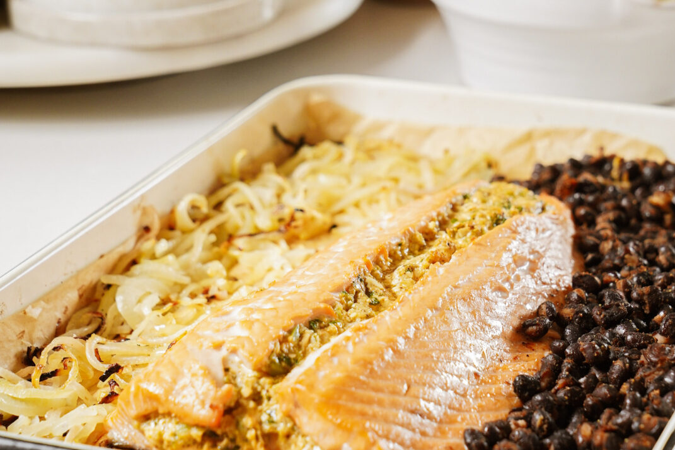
Input: Distance from camera to the pile of black beans: does it exceed 52 cm?
(a) Yes
(b) No
Output: (a)
Input: Out of the white ceramic bowl at (580, 6) and the baked salmon fillet, which is closer in?
(a) the white ceramic bowl
(b) the baked salmon fillet
Output: (b)
Input: please estimate depth for the spot at pixel (343, 307)
(a) 77.2 cm
(b) 122.9 cm
Output: (a)
Input: Camera distance of the spot at pixel (229, 173)?
(a) 55.5 cm
(b) 92.4 cm
Output: (b)
Input: For this image, determine the depth of the spot at pixel (496, 352).
(a) 76.0 cm
(b) 25.7 cm
(c) 44.2 cm
(d) 130.8 cm
Output: (a)
Input: Find the depth of the spot at pixel (162, 276).
(a) 83.4 cm
(b) 140.8 cm
Output: (a)
Input: how far is it the baked salmon fillet at (363, 348) to the white ceramic bowl at (580, 6)
(a) 20.4 cm
(b) 33.1 cm
Output: (b)
